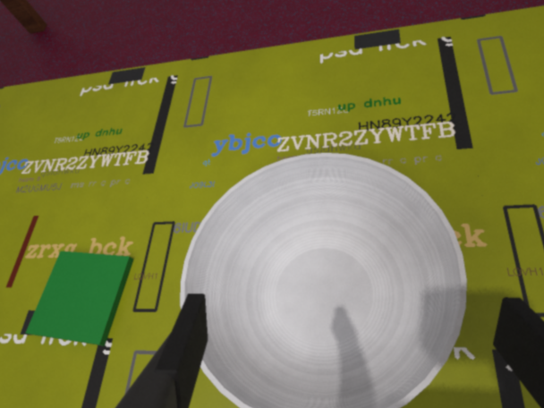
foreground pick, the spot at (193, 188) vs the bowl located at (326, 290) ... The bowl located at (326, 290).
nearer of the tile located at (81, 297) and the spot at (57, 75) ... The tile located at (81, 297).
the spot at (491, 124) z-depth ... 0.333 meters.
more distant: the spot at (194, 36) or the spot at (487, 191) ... The spot at (194, 36).
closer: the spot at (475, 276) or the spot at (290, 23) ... The spot at (475, 276).
